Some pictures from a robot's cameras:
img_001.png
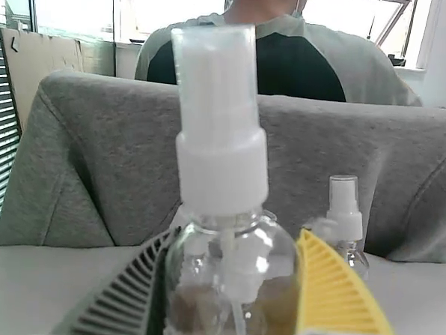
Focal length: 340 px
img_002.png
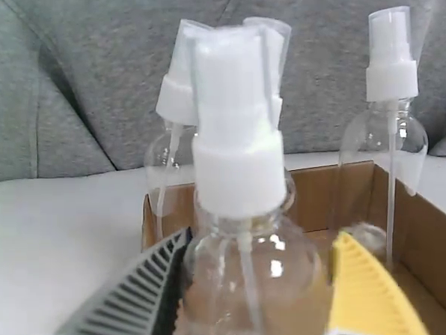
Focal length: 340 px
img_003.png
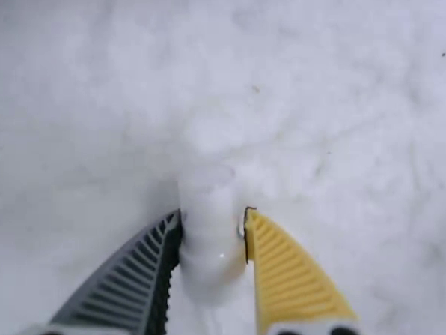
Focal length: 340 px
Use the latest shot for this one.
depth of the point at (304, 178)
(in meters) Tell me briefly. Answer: I'd estimate 0.141 metres.
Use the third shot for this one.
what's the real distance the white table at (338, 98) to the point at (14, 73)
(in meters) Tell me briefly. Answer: Close to 0.128 metres.
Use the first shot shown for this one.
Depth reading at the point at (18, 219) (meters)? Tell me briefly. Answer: 0.383 metres from the camera.
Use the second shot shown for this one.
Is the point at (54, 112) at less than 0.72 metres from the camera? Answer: yes
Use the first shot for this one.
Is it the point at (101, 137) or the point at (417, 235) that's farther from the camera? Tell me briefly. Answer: The point at (417, 235) is farther.
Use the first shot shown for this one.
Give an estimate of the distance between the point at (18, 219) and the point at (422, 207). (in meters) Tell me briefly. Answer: The distance is about 0.460 metres.
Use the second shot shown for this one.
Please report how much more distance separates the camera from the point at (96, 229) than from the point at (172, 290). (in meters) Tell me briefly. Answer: 0.202 metres.
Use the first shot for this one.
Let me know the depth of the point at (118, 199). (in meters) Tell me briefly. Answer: Approximately 0.390 metres.
